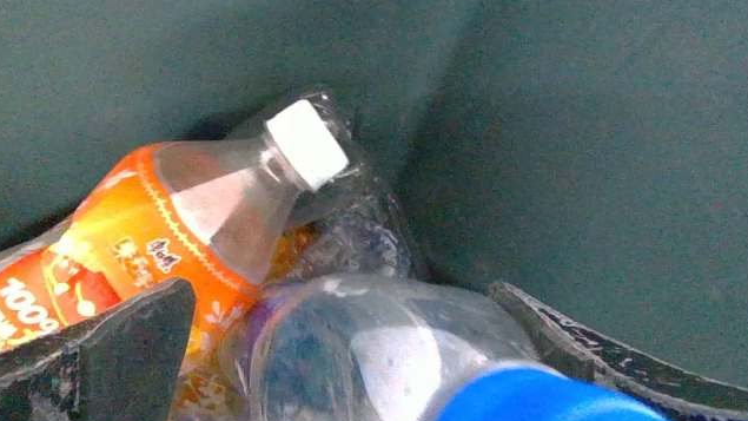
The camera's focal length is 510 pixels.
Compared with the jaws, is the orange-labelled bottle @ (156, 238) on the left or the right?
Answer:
Left.
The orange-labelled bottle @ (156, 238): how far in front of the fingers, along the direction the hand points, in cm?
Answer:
3.3 centimeters along the approach axis.
